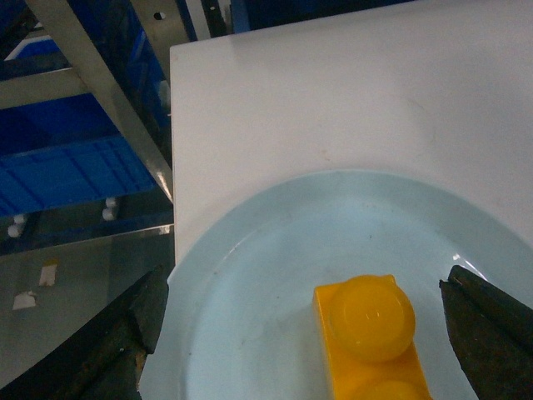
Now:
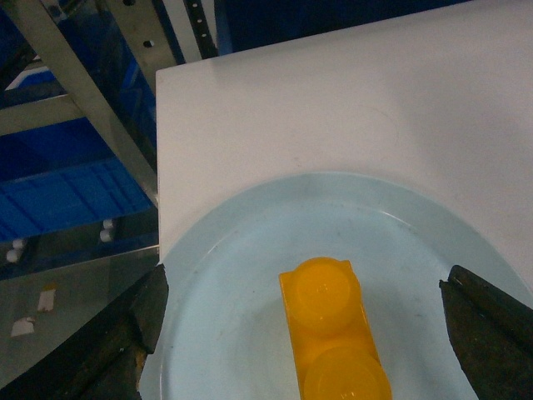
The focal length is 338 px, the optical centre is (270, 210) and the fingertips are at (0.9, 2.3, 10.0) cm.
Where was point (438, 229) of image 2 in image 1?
[480, 237]
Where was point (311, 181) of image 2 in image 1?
[341, 179]
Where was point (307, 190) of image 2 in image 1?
[337, 189]
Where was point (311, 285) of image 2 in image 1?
[359, 309]
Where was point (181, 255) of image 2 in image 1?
[201, 254]
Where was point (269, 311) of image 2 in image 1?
[294, 318]
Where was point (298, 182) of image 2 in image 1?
[327, 179]
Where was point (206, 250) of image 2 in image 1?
[227, 250]
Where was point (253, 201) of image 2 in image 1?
[279, 199]
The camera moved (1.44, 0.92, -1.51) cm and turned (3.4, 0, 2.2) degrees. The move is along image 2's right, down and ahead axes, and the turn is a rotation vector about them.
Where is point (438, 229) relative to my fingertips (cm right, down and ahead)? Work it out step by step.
Match in image 1: (480, 237)
Lens distortion: small
Without the rotation = (480, 237) rotated by (-3.4, 0, -2.2) degrees = (482, 249)
Disparity in x = 482 − 438 = 44 px
Pixels from centre = 482 − 270 = 212 px
Depth = (focal length × move right − pixels from centre × move ahead) ÷ disparity = (338 × 1.44 − 212 × (-1.51)) ÷ 44 = (486.72 − (-320.12)) ÷ 44 = 806.84 ÷ 44 = 18.3 cm
Right of the camera = (x − centre x) × depth ÷ focal length = (438 − 270) × 18.3 ÷ 338 = 9.1 cm
Down from the camera = (y − centre y) × depth ÷ focal length = (229 − 210) × 18.3 ÷ 338 = 1.0 cm
From the fingertips = (right, down, depth) − fingertips = (9.1, 1.0, 18.3) − (0.9, 2.3, 10.0) = (8.2, -1.3, 8.3) cm
Would the fingertips close on that exact spot? no
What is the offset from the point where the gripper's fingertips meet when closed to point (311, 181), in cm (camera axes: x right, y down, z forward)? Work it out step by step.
Match in image 1: (341, 179)
Lens distortion: small
Without the rotation = (341, 179) rotated by (-3.4, 0, -2.2) degrees = (340, 196)
Disparity in x = 340 − 311 = 29 px
Pixels from centre = 340 − 270 = 70 px
Depth = (focal length × move right − pixels from centre × move ahead) ÷ disparity = (338 × 1.44 − 70 × (-1.51)) ÷ 29 = (486.72 − (-105.7)) ÷ 29 = 592.42 ÷ 29 = 20.4 cm
Right of the camera = (x − centre x) × depth ÷ focal length = (311 − 270) × 20.4 ÷ 338 = 2.5 cm
Down from the camera = (y − centre y) × depth ÷ focal length = (181 − 210) × 20.4 ÷ 338 = -1.8 cm
From the fingertips = (right, down, depth) − fingertips = (2.5, -1.8, 20.4) − (0.9, 2.3, 10.0) = (1.6, -4.1, 10.4) cm
Would the fingertips close on that exact spot? no
